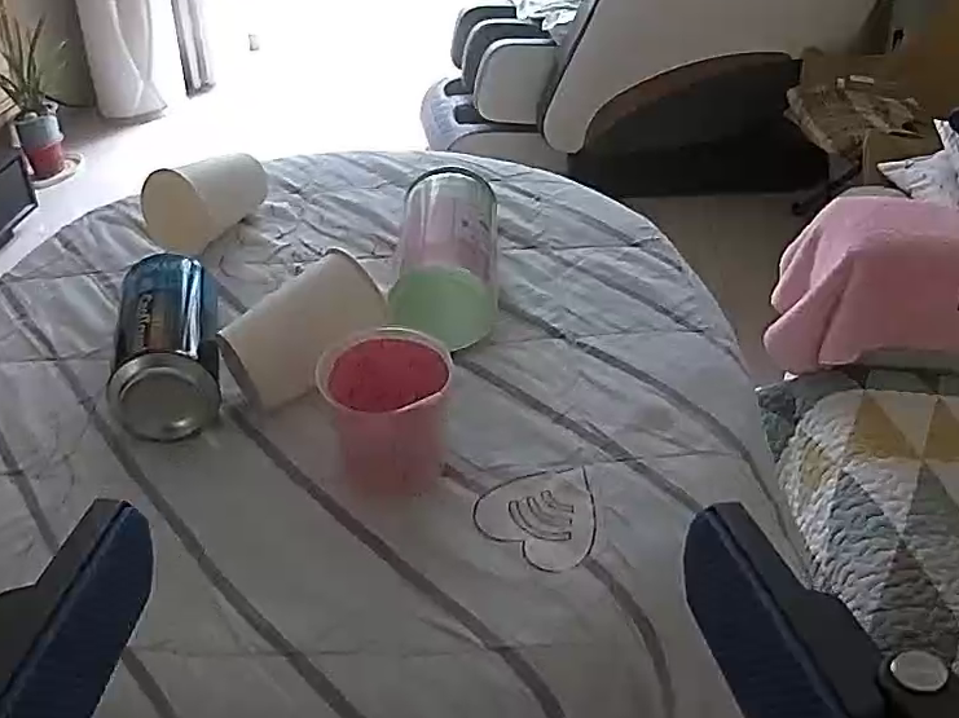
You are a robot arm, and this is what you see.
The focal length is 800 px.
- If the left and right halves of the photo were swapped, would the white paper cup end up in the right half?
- yes
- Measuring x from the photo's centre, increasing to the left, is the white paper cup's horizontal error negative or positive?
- positive
